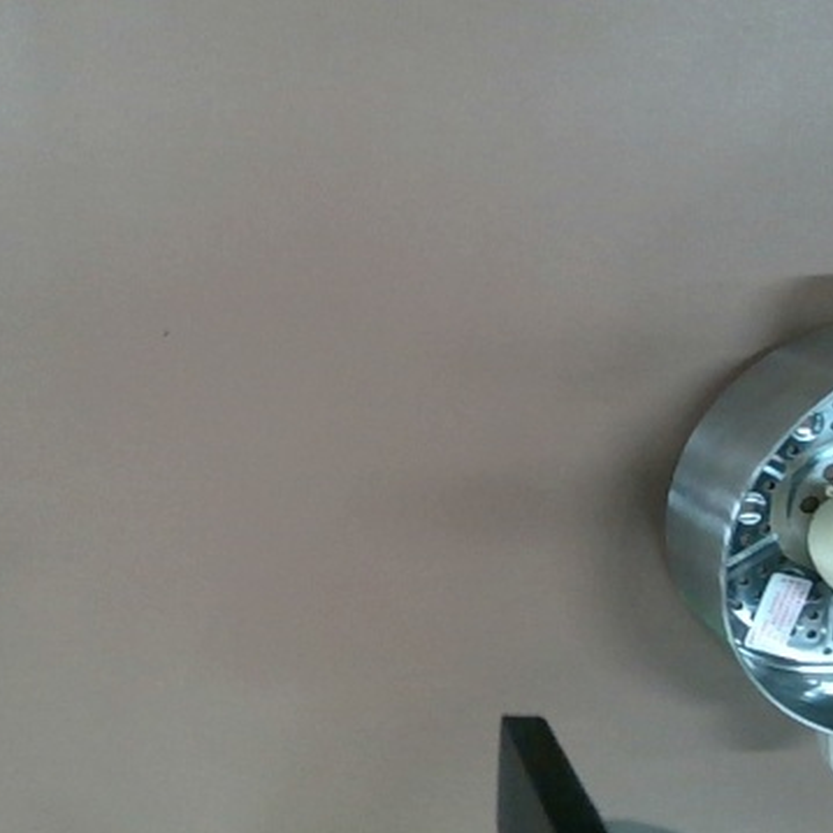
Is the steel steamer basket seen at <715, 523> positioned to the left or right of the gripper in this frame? right
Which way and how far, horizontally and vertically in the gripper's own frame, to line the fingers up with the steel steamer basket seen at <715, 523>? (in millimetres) right 242 and down 41
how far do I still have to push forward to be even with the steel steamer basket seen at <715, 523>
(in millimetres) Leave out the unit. 325
